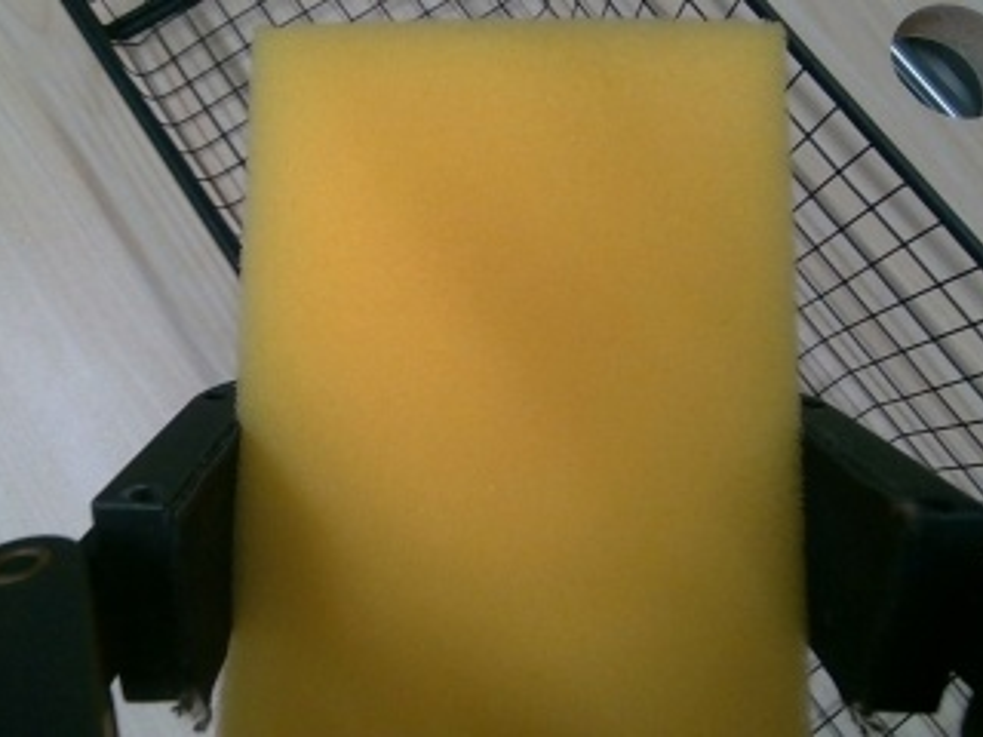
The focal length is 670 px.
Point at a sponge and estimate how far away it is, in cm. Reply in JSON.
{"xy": [523, 370], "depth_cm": 7.7}
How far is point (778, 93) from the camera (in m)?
0.079
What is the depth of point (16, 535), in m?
0.212
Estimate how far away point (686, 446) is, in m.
0.077
